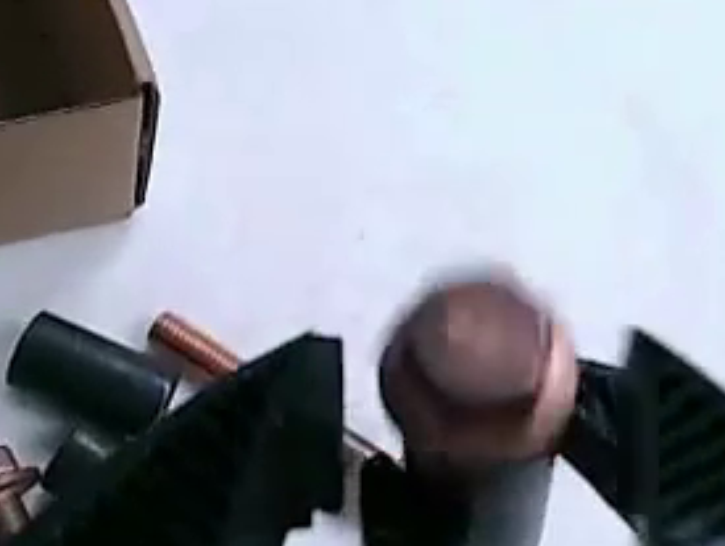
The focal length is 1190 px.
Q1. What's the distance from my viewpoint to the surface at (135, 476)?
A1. 4.3 in.

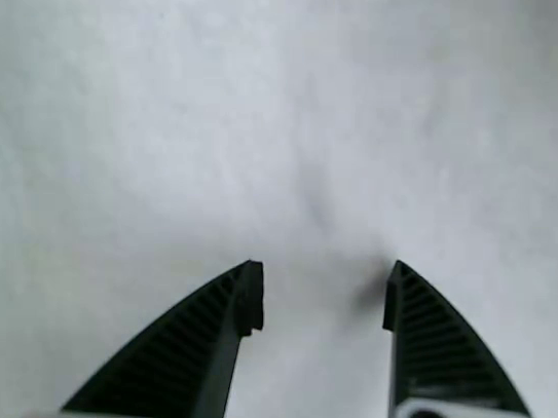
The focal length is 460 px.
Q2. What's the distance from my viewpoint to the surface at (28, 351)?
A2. 6.0 in.

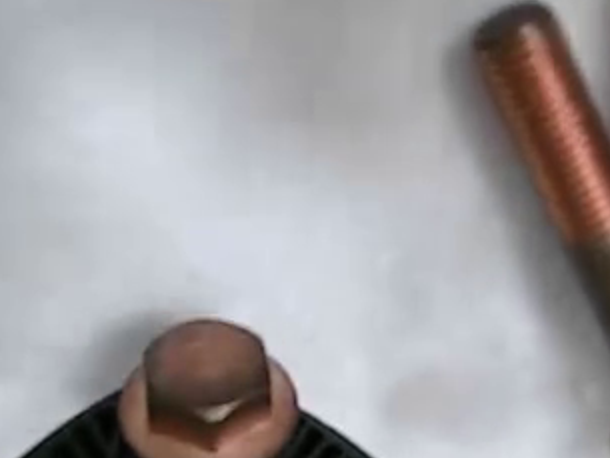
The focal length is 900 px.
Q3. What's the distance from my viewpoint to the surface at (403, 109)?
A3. 4.3 in.

